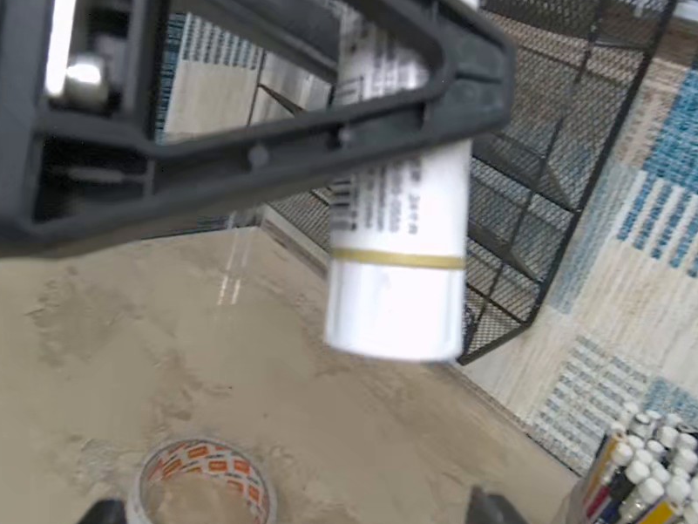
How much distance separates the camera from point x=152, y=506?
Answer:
That's 14.7 inches.
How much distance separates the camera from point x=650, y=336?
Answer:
That's 21.5 inches.
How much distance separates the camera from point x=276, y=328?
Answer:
That's 23.2 inches.
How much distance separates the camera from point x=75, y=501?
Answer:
That's 14.1 inches.
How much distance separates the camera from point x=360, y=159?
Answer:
That's 3.4 inches.
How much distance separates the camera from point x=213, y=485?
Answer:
That's 16.0 inches.
